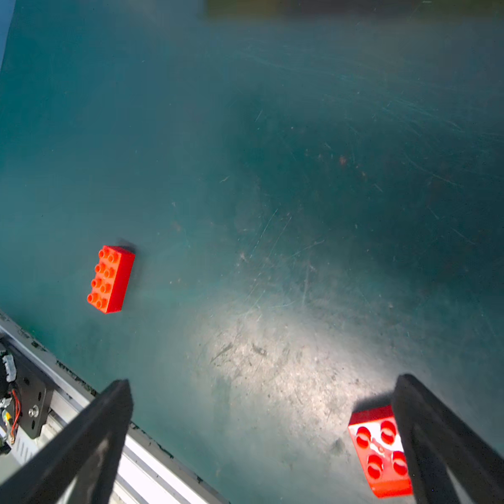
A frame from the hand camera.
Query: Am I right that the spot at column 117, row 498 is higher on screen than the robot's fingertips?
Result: No
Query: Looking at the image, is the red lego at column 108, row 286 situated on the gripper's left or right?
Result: Left
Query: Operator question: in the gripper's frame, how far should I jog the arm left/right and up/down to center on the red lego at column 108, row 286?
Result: Left by 14.8 centimetres, down by 9.4 centimetres
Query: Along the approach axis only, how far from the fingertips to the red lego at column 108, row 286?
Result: 18.8 centimetres
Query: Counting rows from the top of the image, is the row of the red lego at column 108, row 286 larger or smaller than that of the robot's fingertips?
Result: Smaller
